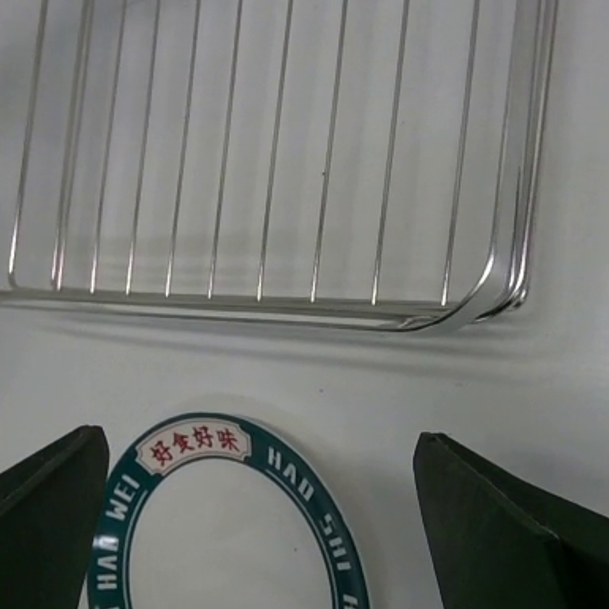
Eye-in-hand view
- Does the photo show a teal plate?
- yep
